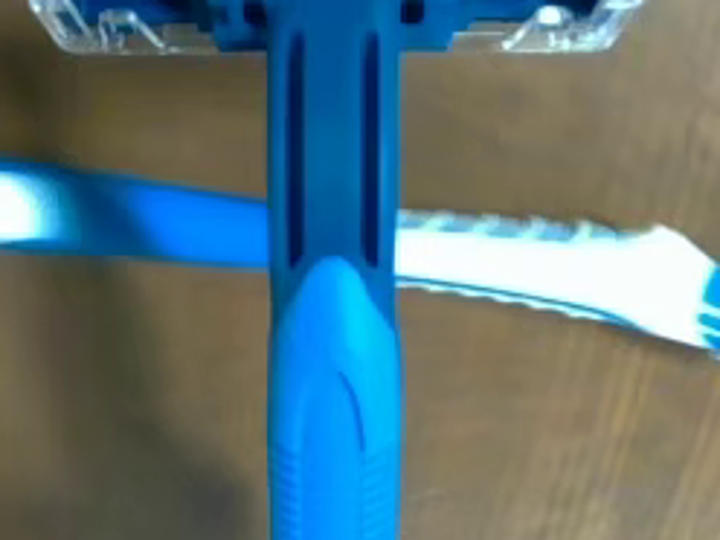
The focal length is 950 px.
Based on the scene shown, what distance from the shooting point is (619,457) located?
0.120 metres

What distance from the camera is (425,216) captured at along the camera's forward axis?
0.103 meters

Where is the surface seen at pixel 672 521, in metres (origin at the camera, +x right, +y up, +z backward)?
(0.040, -0.032, -0.123)

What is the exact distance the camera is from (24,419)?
4.78 inches

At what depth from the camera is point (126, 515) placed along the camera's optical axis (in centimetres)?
12.5

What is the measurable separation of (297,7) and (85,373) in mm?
68

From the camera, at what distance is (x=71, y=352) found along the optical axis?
11.8cm

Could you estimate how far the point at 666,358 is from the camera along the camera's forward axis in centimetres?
11.5

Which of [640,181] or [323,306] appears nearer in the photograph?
[323,306]

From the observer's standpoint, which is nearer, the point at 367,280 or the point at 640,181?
the point at 367,280

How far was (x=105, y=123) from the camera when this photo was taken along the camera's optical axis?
10.7 cm

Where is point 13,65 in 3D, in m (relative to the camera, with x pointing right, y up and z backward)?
(-0.040, 0.023, -0.105)

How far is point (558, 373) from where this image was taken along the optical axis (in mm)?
116

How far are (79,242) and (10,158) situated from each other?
0.018m

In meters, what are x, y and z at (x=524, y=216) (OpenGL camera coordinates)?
(0.019, 0.006, -0.110)

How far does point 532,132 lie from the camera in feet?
0.350

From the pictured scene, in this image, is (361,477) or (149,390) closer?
(361,477)

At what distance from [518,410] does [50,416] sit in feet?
0.197

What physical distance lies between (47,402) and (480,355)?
0.183ft

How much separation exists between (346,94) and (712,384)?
0.235 ft
